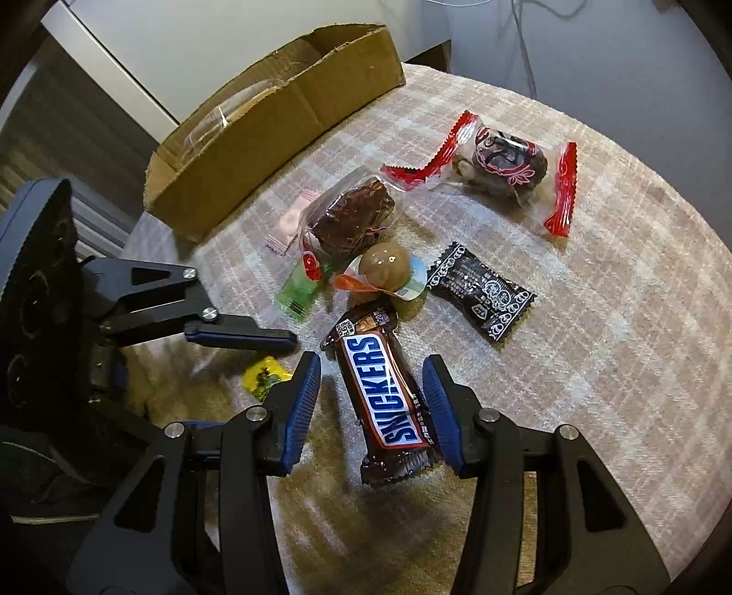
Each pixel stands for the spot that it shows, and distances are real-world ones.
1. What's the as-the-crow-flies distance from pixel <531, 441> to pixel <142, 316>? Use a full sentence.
The straight-line distance between pixel <531, 441> and pixel <142, 316> is 0.173 m.
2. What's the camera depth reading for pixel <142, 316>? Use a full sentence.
The estimated depth of pixel <142, 316> from the camera is 0.109 m.
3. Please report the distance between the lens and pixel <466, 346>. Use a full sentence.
The distance between the lens and pixel <466, 346> is 0.123 m.
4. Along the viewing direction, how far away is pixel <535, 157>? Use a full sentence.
The image puts pixel <535, 157> at a depth of 0.112 m.
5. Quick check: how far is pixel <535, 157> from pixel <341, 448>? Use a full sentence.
The 3D distance between pixel <535, 157> and pixel <341, 448> comes to 0.174 m.
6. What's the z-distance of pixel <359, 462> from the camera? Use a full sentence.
From where the picture was taken, pixel <359, 462> is about 0.116 m away.
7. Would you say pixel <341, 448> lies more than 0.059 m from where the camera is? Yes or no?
Yes.
